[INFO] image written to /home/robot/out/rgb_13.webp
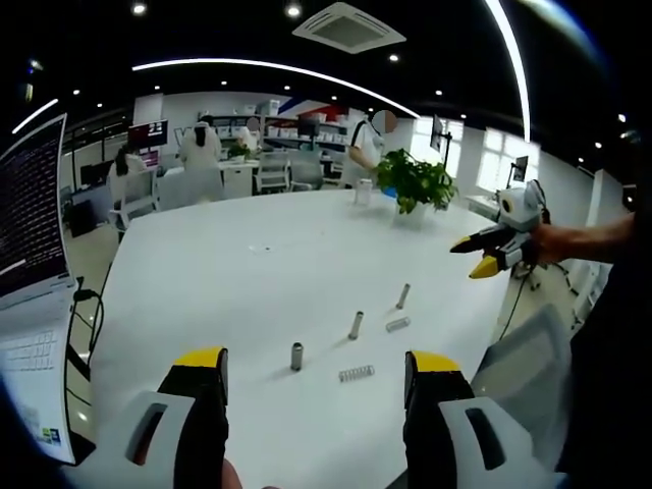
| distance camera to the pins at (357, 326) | 0.34 metres |
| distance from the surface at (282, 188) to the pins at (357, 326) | 3.01 metres |
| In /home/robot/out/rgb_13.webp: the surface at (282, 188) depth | 3.07 metres |
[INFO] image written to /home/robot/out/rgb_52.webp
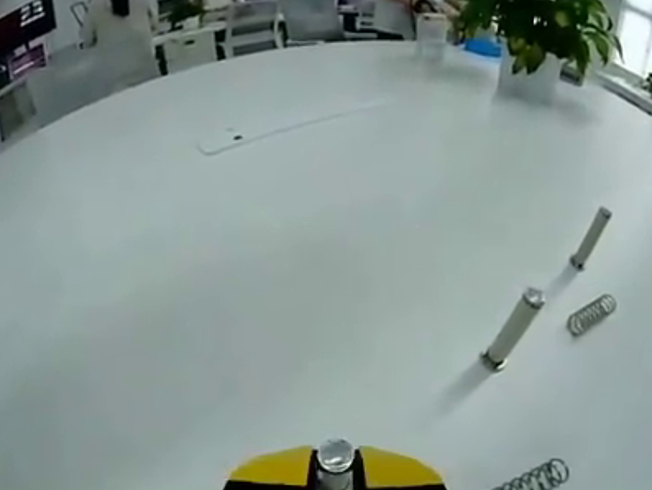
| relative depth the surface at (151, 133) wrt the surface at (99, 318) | 0.25 metres |
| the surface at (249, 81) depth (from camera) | 0.64 metres |
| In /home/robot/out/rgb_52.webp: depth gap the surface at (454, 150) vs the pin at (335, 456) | 0.30 metres |
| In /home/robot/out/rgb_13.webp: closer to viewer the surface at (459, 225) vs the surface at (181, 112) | the surface at (459, 225) |
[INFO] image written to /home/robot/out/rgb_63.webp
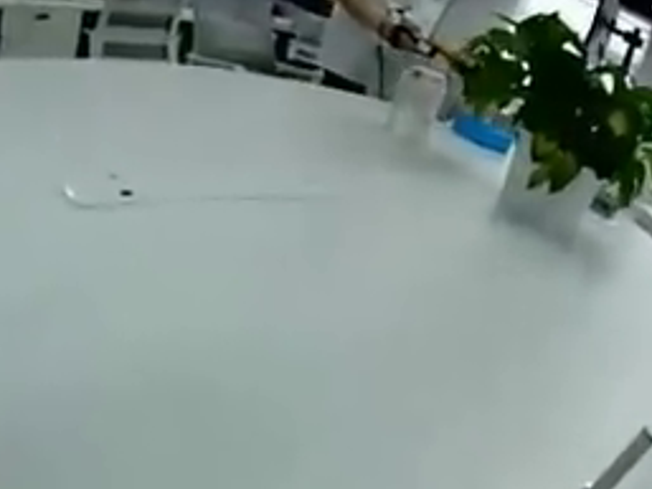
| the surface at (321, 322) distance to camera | 0.32 metres |
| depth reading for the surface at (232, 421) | 0.22 metres |
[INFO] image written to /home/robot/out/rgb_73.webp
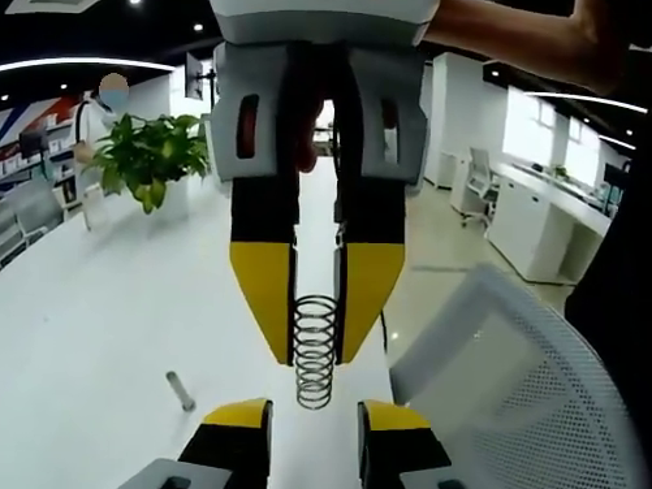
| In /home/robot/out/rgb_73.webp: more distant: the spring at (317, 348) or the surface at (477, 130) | the surface at (477, 130) |
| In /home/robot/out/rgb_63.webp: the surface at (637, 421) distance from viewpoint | 0.39 metres |
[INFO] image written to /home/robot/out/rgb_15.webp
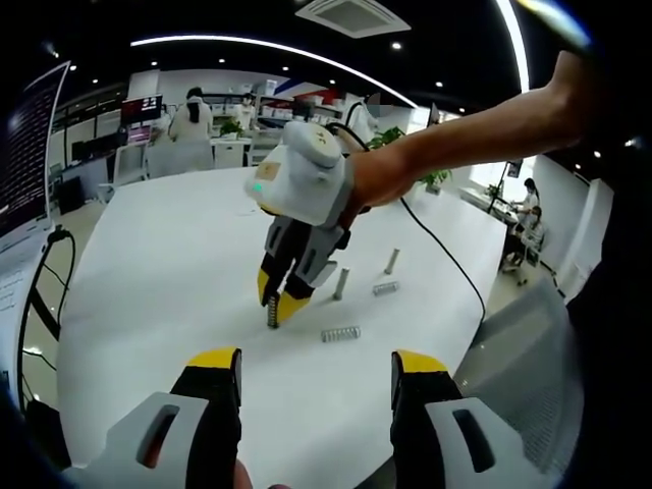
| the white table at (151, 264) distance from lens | 0.31 metres |
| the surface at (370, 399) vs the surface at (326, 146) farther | the surface at (370, 399) |
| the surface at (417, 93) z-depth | 4.15 metres |
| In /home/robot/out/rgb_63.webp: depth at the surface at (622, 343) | 0.54 metres |
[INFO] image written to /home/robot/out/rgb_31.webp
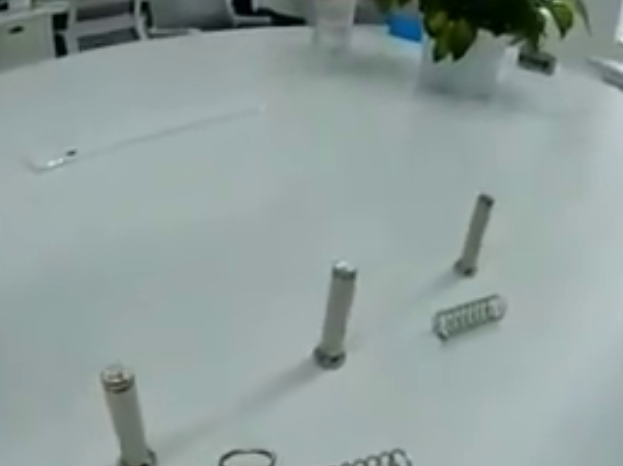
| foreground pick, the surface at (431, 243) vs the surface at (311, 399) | the surface at (311, 399) |
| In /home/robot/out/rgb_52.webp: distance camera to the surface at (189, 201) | 0.31 metres |
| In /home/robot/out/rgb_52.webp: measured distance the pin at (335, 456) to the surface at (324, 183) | 0.26 metres |
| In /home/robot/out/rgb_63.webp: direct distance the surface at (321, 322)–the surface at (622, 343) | 0.41 metres |
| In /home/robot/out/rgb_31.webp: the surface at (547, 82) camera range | 1.23 metres |
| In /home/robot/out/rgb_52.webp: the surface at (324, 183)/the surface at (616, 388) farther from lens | the surface at (324, 183) |
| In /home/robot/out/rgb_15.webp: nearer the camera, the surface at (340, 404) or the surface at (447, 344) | the surface at (340, 404) |
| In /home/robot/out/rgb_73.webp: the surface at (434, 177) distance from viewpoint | 4.45 metres |
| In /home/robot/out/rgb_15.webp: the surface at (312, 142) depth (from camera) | 0.12 metres |
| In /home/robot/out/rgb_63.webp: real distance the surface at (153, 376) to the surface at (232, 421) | 0.04 metres |
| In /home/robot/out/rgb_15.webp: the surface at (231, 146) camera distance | 2.48 metres |
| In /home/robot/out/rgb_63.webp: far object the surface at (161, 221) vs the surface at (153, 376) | the surface at (161, 221) |
